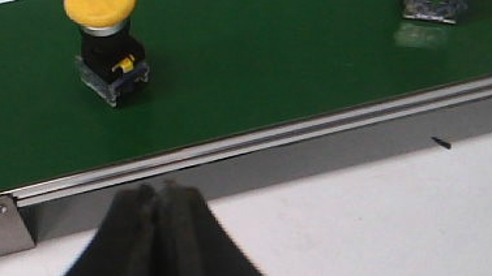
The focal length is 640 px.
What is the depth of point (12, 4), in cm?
44.2
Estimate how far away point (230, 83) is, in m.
0.39
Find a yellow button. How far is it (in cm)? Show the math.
Pixel: (98, 1)
Edges: (64, 0), (136, 0)
Apparent size = 136 - 64 = 72 px
Physical size ≈ 3.8 cm
Depth = focal length · physical size / apparent size = 640 · 3.8 / 72 = 33.8 cm
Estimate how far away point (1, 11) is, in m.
0.44
